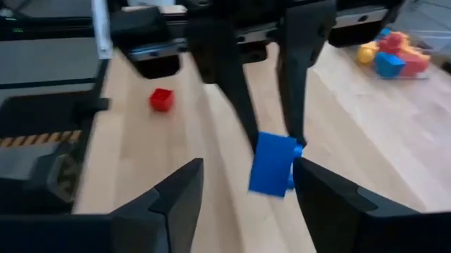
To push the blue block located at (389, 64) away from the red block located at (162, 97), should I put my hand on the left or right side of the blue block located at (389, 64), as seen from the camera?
left
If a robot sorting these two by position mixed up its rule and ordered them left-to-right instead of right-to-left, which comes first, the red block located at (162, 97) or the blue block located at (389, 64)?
the red block
